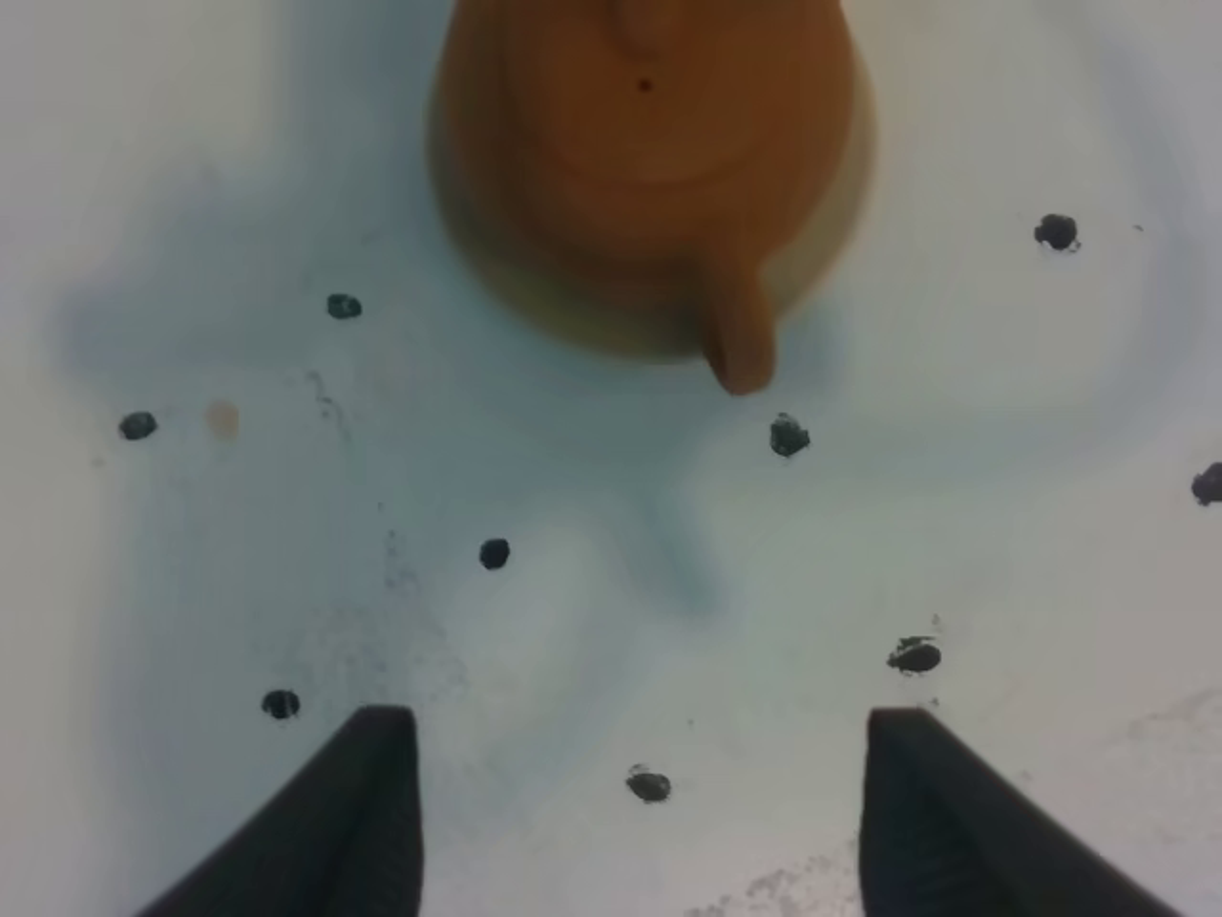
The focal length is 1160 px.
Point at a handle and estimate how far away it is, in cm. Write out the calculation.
Pixel: (739, 325)
Edge pixels: (734, 252), (742, 395)
Apparent size = sqrt((742 - 734)^2 + (395 - 252)^2) = 143 px
True size ≈ 3.1 cm
Distance from the camera = focal length * true size / apparent size = 1160 * 3.1 / 143 = 25.1 cm
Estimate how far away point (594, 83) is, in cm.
22.3
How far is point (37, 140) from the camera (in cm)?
30.3
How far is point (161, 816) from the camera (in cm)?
28.6
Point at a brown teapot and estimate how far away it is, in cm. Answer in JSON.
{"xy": [652, 142], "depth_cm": 22.4}
